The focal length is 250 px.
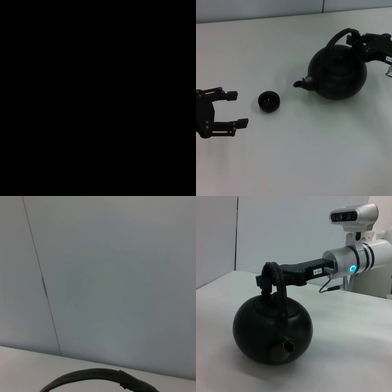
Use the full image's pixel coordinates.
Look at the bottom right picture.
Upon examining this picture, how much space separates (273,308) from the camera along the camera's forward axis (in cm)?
38.5

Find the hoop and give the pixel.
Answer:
(280, 291)

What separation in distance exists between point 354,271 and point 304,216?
1.232ft

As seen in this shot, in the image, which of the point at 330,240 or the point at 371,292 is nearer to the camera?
the point at 330,240

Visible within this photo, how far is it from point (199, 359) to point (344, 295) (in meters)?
0.493

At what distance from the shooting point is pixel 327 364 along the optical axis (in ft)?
1.446

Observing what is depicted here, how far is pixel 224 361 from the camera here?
409 millimetres

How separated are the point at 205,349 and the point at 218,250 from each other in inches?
15.60

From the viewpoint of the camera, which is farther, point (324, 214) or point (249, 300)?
point (324, 214)

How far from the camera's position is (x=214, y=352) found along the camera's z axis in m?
0.428

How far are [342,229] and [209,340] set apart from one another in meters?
0.523

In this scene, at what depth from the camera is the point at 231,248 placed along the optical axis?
827 mm

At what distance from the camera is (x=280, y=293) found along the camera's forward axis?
1.189 feet

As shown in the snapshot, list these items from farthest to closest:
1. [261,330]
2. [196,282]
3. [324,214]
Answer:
[324,214], [196,282], [261,330]

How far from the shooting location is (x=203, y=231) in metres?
0.653

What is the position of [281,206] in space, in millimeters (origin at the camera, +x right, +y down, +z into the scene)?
(-38, -274, 786)

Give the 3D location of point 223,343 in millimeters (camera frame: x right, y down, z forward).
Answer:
(-131, 93, 455)

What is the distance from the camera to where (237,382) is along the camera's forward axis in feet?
1.213
